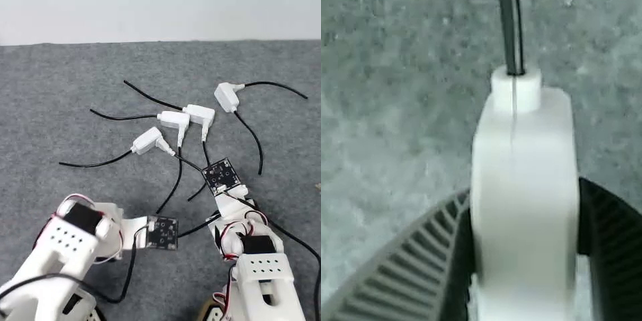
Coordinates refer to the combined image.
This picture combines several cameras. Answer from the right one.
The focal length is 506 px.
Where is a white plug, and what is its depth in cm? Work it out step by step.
Pixel: (521, 166)
Edges: (470, 201), (578, 201)
Size in the image = 578 − 470 = 108 px
Actual size ≈ 2.3 cm
Distance from the camera = focal length × actual size / size in the image = 506 × 2.3 / 108 = 10.8 cm
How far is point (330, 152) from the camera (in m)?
0.17
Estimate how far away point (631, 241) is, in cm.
10.1
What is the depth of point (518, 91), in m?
0.11
